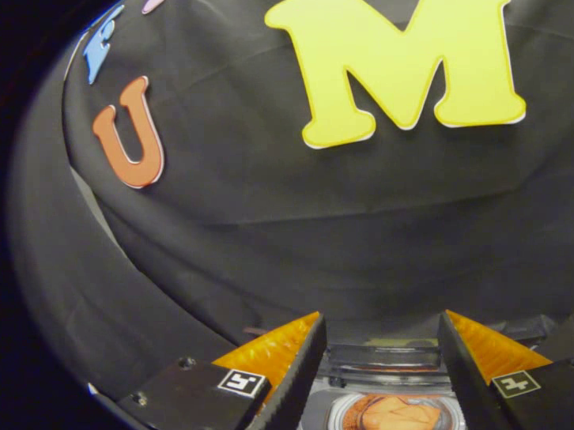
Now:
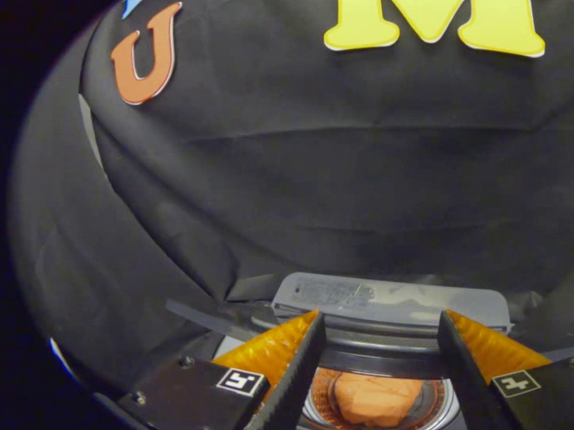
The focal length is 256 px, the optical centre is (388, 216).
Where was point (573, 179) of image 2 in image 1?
[564, 220]
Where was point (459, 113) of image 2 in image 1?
[445, 188]
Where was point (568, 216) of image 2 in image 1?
[564, 250]
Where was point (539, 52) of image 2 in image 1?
[520, 116]
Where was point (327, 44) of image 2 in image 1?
[307, 143]
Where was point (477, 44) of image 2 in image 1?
[456, 122]
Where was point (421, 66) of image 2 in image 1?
[402, 150]
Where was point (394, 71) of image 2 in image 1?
[376, 158]
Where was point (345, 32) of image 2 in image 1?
[322, 127]
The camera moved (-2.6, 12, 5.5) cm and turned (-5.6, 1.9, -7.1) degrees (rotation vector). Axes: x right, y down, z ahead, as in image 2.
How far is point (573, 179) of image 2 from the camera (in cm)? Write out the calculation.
In image 1: (564, 220)
Lens distortion: too large to triangulate
Estimated depth ≈ 51.7 cm
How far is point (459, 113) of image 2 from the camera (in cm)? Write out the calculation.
In image 1: (445, 188)
Lens distortion: too large to triangulate
Estimated depth ≈ 41.6 cm
